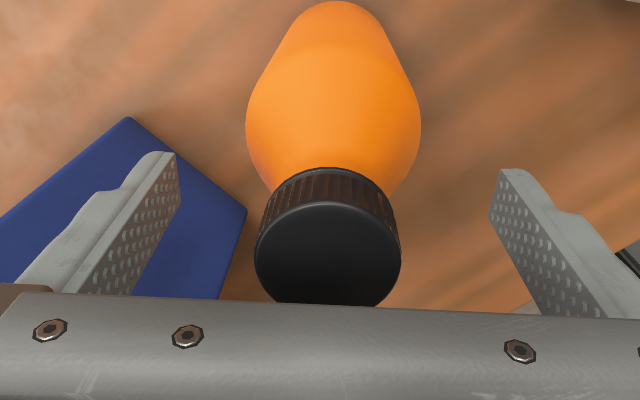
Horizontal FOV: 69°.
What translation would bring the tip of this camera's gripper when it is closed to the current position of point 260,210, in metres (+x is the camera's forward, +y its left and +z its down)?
(0.191, 0.051, 0.013)

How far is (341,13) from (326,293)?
0.164 meters

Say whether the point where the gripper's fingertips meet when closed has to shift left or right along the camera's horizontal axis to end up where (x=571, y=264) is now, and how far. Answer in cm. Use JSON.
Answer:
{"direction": "right", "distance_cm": 5.5}

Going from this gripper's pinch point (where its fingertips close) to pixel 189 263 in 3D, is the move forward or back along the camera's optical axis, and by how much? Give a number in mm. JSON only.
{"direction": "forward", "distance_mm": 102}

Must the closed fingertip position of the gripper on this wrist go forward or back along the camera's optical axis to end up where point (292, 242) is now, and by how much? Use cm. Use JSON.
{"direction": "back", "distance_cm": 6.1}

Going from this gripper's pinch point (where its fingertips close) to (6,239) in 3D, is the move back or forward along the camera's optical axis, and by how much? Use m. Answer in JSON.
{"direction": "forward", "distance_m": 0.031}

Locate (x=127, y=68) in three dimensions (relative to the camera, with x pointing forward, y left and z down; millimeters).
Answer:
(306, 127, -87)

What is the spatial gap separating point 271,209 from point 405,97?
0.076 metres

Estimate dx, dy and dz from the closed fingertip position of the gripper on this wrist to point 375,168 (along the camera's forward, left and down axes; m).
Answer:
(-0.032, -0.010, -0.004)

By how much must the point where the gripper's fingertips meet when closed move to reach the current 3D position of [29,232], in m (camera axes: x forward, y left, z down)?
(0.041, 0.134, 0.020)

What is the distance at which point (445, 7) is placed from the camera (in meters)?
0.281

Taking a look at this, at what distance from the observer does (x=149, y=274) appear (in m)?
0.239

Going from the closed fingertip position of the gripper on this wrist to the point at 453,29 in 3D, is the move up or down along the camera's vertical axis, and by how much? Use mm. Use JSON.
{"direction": "up", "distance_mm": 100}

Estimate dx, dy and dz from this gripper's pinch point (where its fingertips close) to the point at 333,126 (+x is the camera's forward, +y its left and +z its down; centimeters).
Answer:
(-3.0, 0.2, -1.6)

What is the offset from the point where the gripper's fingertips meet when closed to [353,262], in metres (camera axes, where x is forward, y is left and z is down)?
(-0.059, -0.002, 0.019)

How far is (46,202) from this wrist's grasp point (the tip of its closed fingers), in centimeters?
14.8

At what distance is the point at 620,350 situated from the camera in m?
0.072

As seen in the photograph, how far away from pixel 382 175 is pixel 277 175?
0.031 metres

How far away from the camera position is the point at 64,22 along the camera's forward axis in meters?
0.293

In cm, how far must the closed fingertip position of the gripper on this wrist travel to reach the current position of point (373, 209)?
6.4
